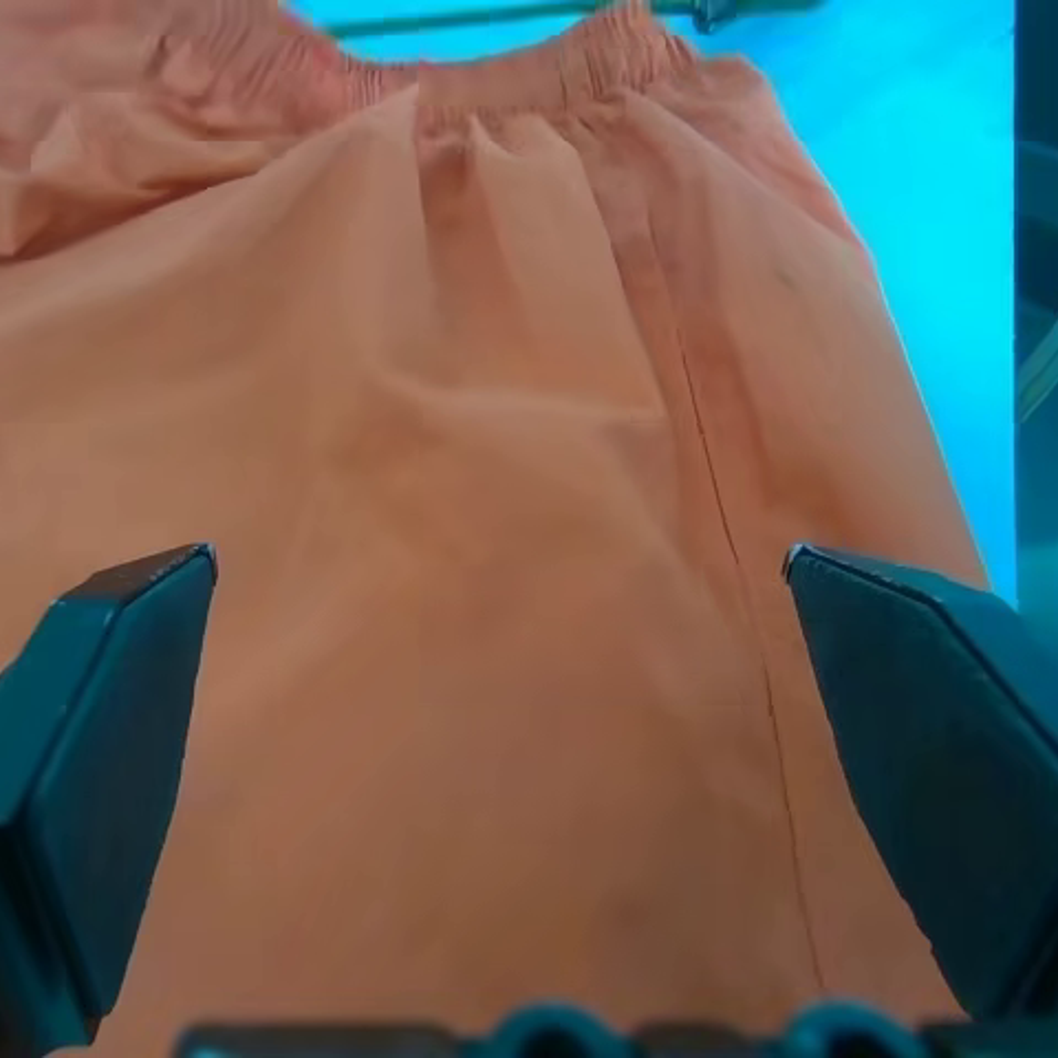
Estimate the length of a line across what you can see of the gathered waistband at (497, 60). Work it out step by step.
Actual size ≈ 15.9 cm
Edges: (164, 60), (695, 60)
Apparent size = 695 - 164 = 531 px
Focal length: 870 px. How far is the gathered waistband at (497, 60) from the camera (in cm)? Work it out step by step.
Distance from the camera = focal length · actual size / apparent size = 870 · 15.9 / 531 = 26.1 cm
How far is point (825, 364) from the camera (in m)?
0.18
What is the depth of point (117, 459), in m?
0.19
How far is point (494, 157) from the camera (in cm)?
22.5
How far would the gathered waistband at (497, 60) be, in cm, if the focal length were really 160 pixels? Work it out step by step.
Distance from the camera = focal length · actual size / apparent size = 160 · 15.9 / 531 = 4.8 cm
